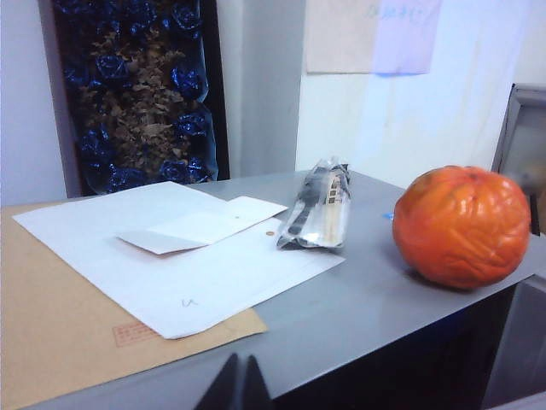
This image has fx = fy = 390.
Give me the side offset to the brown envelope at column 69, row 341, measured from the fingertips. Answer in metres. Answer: 0.086 m to the left, roughly.
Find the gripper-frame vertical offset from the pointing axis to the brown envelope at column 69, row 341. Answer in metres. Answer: Move 0.059 m down.
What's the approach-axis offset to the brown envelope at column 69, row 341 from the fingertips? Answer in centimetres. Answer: Roughly 5.8 cm ahead of the tips.
